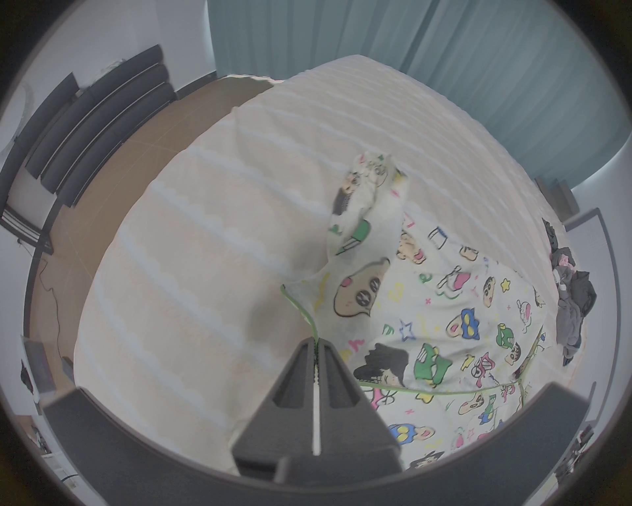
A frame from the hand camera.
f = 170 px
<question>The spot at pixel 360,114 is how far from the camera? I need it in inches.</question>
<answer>11.0 in</answer>
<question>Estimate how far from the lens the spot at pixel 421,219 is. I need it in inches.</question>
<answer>8.1 in</answer>
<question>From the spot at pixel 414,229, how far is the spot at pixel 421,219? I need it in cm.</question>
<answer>2.5 cm</answer>
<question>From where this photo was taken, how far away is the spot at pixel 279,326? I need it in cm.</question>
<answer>14.2 cm</answer>
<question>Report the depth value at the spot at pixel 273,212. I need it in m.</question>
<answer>0.178 m</answer>
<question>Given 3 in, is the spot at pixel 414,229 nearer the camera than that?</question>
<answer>No</answer>
